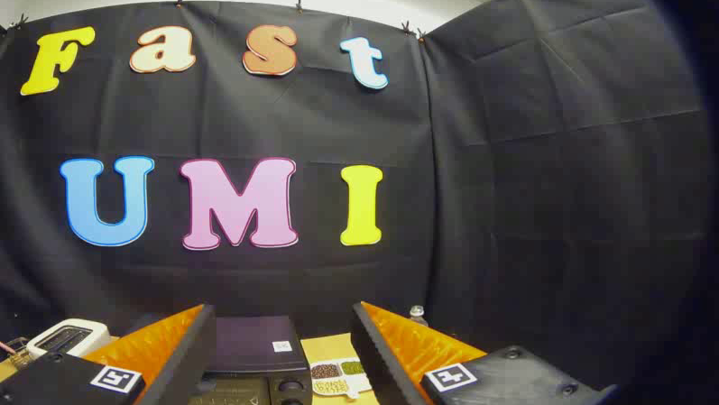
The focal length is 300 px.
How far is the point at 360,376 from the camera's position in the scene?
0.557m

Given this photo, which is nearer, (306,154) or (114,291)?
(114,291)

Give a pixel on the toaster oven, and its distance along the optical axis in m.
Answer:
(249, 381), 0.321 m

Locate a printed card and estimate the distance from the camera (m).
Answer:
[339,377], 0.555 m

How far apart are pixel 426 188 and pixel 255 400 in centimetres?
104.3

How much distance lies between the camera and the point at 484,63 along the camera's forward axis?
1.028 meters

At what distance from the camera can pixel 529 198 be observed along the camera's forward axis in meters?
0.914

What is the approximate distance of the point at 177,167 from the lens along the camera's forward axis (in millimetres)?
746

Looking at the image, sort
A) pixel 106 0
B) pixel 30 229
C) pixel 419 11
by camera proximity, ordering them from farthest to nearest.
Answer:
pixel 419 11, pixel 106 0, pixel 30 229

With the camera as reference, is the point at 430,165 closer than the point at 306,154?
No

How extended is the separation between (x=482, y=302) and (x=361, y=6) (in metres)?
1.659

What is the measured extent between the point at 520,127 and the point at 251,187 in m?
0.965

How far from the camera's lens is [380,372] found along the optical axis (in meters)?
0.095

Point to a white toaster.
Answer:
(68, 338)

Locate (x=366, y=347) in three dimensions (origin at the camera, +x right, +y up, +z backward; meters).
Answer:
(0.007, -0.072, -0.115)

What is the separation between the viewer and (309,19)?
102.0cm

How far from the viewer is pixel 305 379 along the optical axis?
1.149ft

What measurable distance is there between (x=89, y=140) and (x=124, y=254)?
433 mm

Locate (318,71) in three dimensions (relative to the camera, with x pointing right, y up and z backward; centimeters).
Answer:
(-13.2, 56.4, -100.8)

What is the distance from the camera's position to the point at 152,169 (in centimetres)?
70.6
